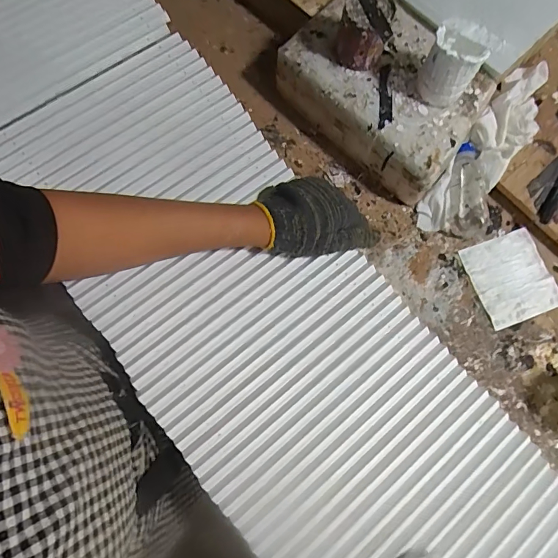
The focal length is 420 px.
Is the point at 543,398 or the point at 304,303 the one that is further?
the point at 543,398

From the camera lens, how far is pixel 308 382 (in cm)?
46.6

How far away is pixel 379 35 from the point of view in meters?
0.512

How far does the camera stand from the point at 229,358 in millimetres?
464

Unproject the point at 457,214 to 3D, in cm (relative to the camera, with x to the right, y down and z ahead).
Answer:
(26.6, -9.5, 62.3)

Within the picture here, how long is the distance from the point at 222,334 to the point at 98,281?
149 mm

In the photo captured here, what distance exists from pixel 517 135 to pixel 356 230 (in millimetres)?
328

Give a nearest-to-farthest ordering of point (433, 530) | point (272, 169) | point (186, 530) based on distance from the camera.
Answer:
point (433, 530) < point (272, 169) < point (186, 530)

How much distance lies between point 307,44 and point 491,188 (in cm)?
34.1

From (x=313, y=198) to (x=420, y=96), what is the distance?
24.1 centimetres

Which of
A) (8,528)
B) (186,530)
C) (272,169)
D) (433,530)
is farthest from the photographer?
(186,530)

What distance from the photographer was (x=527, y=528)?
45.0cm

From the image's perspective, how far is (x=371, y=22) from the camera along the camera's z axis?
51.9cm

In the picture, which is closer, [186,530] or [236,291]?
[236,291]

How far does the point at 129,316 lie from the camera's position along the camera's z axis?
466 millimetres

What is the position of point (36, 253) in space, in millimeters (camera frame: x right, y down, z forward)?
(-198, -21, 348)

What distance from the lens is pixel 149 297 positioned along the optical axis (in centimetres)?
47.2

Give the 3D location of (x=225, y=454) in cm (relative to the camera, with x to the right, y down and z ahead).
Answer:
(-5.5, 18.1, 43.8)

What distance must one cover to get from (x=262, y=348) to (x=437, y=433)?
8.46 inches

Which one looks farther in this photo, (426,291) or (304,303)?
(426,291)

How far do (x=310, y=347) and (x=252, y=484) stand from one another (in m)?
0.153

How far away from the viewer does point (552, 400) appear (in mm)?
587

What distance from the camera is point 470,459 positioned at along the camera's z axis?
0.463m
